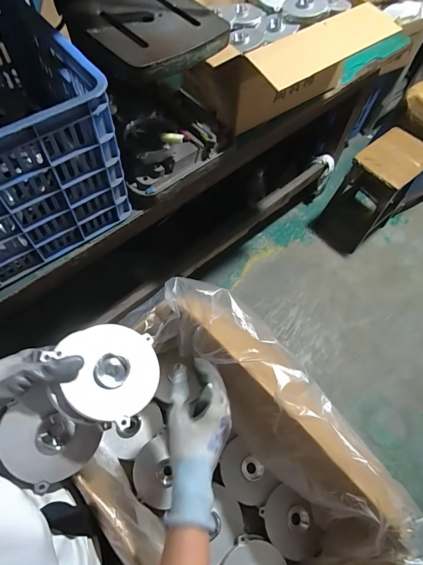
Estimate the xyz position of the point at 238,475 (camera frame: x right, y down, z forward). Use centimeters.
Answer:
(4.8, 34.5, 54.6)

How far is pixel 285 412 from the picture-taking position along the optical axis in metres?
0.423

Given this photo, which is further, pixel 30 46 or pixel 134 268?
pixel 134 268

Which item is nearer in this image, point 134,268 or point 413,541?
point 413,541

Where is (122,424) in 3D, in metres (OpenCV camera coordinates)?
(-0.100, 0.160, 0.346)

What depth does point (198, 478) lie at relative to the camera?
0.321m

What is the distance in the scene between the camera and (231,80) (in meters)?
0.919

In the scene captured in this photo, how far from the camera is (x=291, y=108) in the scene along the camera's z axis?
1019 millimetres

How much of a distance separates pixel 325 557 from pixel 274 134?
104.1 cm

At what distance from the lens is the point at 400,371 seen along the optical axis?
4.534 ft

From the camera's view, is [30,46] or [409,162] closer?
[30,46]

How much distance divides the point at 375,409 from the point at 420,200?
121.9 centimetres

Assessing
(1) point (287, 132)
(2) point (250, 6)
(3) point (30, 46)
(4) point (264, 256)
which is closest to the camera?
(3) point (30, 46)

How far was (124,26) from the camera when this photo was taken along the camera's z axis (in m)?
0.655

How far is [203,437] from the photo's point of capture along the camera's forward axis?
0.337m

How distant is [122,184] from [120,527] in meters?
0.630

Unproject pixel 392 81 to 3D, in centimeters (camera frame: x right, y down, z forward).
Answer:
(95.0, -104.0, 179.1)

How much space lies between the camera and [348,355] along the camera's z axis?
1.404 meters

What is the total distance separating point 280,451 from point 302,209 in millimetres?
1541

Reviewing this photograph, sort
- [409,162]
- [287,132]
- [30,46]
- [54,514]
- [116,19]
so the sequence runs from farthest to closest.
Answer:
[409,162] > [287,132] > [30,46] > [116,19] > [54,514]

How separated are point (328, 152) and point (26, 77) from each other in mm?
1216

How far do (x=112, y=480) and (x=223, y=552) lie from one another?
0.743 ft

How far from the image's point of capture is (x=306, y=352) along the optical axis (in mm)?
1385
